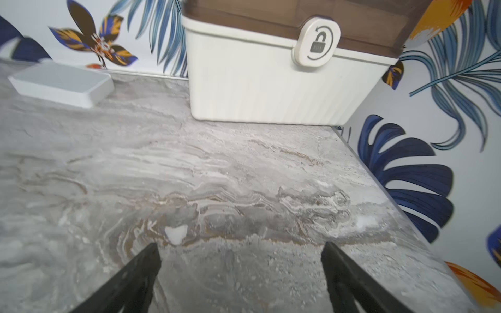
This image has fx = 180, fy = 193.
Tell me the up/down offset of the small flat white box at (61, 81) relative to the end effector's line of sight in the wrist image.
up: 6.1 cm
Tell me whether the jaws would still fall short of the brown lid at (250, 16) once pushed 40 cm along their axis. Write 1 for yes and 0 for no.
0
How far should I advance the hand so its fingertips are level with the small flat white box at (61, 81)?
20.9 cm
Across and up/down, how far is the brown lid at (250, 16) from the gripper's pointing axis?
right: 0.8 cm and up: 13.1 cm
